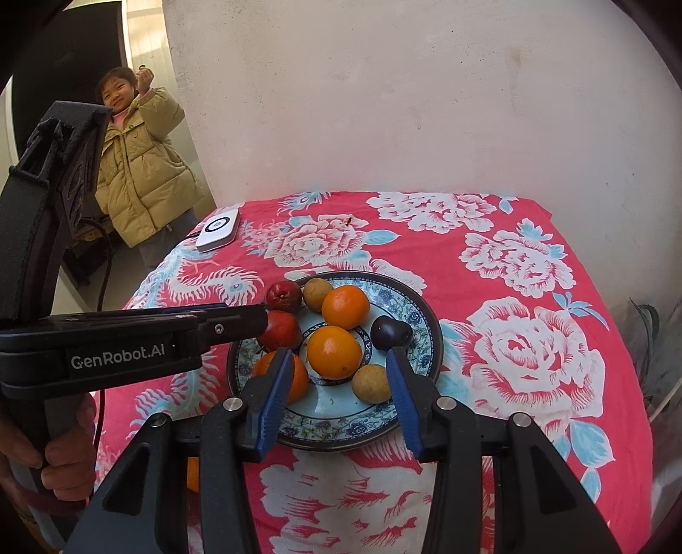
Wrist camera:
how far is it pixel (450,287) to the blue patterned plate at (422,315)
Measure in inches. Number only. 2.1
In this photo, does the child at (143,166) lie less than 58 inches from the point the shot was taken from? Yes.
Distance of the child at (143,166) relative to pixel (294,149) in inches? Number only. 25.6
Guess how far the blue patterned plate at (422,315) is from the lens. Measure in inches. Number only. 7.0
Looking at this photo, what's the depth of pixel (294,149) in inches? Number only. 13.9
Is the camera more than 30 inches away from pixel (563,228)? No.
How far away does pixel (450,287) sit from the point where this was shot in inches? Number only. 8.3
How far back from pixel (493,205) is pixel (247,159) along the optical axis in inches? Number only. 2.3
